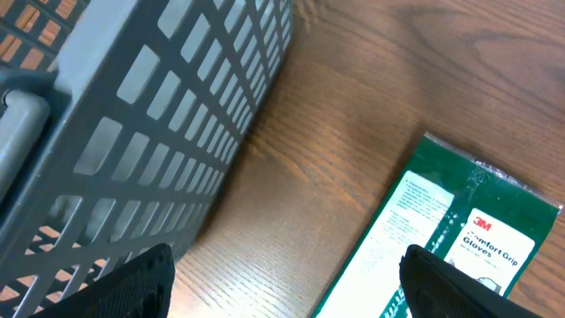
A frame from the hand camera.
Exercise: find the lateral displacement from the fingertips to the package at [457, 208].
right by 17.0 centimetres
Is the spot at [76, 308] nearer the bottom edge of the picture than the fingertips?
yes
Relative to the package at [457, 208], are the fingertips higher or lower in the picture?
lower
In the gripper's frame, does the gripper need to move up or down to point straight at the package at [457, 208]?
down
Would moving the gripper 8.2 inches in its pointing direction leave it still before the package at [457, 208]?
no
